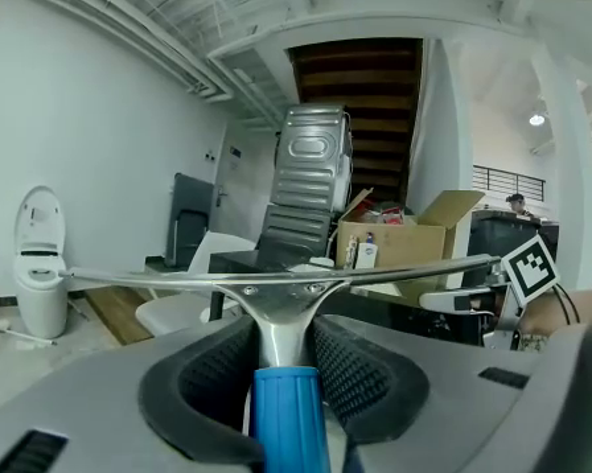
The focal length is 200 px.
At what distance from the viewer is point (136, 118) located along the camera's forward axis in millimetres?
1527

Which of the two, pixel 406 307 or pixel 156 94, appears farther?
pixel 156 94

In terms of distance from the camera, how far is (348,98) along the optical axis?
2.006m

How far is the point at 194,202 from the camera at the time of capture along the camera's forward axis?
2.409 metres

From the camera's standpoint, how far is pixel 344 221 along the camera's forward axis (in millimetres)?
1115

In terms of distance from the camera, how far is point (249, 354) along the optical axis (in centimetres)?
9.9

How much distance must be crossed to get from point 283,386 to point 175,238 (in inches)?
101.38

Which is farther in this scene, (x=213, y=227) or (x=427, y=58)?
(x=213, y=227)

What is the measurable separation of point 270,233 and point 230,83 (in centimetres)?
215.0

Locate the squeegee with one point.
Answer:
[287,439]

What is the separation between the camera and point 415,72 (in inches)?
59.57

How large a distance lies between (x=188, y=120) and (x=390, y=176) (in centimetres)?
300.8

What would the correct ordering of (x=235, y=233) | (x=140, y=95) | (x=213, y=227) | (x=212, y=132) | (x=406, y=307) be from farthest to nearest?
1. (x=235, y=233)
2. (x=213, y=227)
3. (x=212, y=132)
4. (x=140, y=95)
5. (x=406, y=307)

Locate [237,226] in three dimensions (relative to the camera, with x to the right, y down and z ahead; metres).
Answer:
(-1.121, -0.183, 3.694)

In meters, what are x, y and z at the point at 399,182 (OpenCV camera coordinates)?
(1.549, -0.772, 2.738)

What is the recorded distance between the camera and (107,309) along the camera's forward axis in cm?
127.8

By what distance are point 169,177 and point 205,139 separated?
33.49 inches

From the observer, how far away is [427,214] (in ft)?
4.253
